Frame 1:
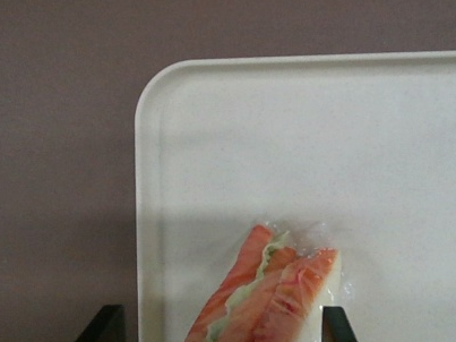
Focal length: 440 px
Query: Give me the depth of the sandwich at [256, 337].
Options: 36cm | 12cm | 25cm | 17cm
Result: 17cm
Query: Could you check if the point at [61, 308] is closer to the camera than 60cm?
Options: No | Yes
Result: Yes
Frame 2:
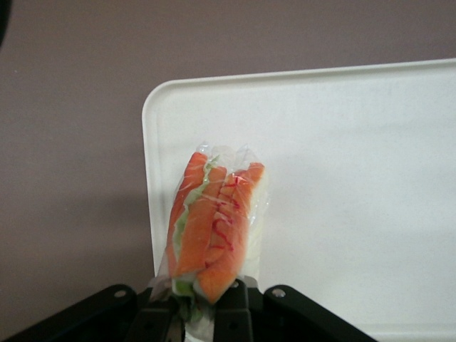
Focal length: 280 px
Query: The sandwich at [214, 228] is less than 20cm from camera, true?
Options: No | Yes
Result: Yes
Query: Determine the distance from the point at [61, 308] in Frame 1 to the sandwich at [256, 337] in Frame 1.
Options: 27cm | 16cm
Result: 16cm
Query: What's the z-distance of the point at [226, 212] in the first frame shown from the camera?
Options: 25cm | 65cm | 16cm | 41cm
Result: 25cm
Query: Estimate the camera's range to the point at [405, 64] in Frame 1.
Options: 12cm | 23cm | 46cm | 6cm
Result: 23cm
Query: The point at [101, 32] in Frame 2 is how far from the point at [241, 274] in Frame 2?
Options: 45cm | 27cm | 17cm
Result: 27cm
